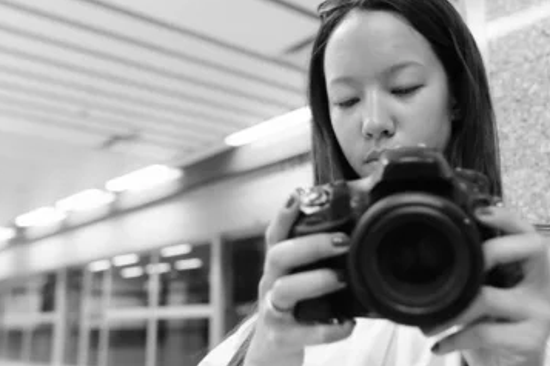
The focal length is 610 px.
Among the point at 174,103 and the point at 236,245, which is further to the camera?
the point at 236,245

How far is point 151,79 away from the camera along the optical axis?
4995 mm

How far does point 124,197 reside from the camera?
9300 mm

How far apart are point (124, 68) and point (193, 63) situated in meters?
0.54

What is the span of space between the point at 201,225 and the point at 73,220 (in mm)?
3761

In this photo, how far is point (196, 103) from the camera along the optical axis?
557cm

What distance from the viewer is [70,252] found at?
35.2ft

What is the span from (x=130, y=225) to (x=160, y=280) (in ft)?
3.43

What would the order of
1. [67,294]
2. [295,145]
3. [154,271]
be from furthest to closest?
[67,294] → [154,271] → [295,145]

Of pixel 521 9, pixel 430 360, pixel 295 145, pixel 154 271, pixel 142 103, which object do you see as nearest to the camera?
pixel 430 360

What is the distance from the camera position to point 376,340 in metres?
0.92

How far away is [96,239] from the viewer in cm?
1005

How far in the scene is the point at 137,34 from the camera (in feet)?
13.9

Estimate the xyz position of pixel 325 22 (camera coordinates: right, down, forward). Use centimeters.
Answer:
(9, -27, 104)

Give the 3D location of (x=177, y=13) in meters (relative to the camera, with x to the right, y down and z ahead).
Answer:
(-0.63, -1.11, 3.99)

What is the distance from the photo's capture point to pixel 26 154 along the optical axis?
7.10 m

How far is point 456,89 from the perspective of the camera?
0.99 metres

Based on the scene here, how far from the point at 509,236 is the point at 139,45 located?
161 inches

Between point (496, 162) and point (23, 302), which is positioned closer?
point (496, 162)

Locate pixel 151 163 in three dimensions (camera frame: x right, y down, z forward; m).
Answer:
(-1.54, -0.24, 7.65)

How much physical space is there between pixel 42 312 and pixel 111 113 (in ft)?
24.4

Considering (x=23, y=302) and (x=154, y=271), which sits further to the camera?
(x=23, y=302)

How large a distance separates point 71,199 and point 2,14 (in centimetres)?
599
